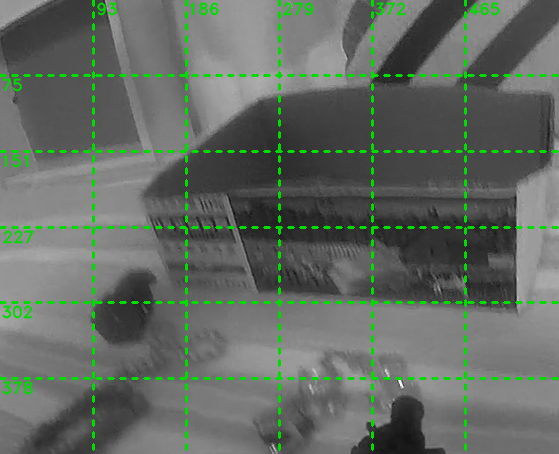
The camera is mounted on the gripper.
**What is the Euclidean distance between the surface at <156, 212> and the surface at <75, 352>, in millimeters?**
121

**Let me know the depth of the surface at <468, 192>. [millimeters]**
268

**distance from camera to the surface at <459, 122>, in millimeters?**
441

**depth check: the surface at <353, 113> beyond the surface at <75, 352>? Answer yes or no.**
yes

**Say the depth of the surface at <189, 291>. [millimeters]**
407

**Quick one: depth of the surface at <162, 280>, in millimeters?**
434

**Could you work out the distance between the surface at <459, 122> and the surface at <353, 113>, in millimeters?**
100

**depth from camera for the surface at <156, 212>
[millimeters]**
389

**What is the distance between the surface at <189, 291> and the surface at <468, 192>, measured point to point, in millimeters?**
229

